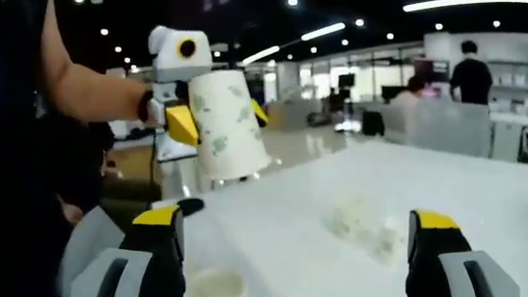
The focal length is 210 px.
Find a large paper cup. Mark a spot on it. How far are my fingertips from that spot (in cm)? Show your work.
Where the fingertips would meet: pixel (311, 205), depth ≈ 12.8 cm
Large paper cup: pixel (231, 148), depth ≈ 15.0 cm
Ahead = object depth - fingertip depth = 15.0 - 12.8 = 2.2 cm
Right of the fingertips ≈ -5.9 cm
Down from the fingertips ≈ -3.5 cm
Distance = sqrt(ahead^2 + right^2 + down^2) = sqrt(2.2^2 + (-5.9)^2 + (-3.5)^2) = 7.2 cm
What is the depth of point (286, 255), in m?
0.354
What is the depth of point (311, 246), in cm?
37.8
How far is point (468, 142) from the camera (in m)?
0.775
